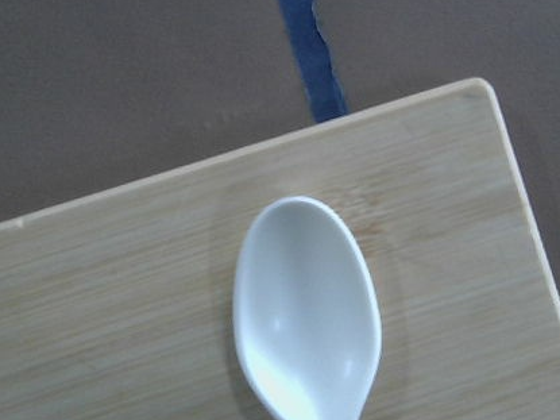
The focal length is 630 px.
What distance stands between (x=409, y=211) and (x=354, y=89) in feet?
0.12

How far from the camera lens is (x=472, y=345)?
0.15 m

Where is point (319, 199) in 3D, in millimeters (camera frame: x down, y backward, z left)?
(-3, -151, -9)

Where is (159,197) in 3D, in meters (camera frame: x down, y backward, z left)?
(-0.003, -0.151, 0.029)

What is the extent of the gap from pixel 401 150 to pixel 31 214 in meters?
0.09

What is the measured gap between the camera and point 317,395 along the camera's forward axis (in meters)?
0.14

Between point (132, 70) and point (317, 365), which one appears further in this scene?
point (132, 70)

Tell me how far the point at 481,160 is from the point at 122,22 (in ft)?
0.33

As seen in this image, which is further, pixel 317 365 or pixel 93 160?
pixel 93 160

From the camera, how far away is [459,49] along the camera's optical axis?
0.17 m

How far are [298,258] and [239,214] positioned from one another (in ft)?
0.06

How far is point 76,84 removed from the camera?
16.6 cm

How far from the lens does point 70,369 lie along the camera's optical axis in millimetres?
151

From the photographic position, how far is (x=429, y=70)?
16.7 cm

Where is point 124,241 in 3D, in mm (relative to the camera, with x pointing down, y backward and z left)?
(7, -151, 37)

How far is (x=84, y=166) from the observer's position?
6.52 inches

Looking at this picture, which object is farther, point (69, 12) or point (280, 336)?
point (69, 12)

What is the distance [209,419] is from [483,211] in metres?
0.08

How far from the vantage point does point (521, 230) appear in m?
0.15

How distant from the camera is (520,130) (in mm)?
167
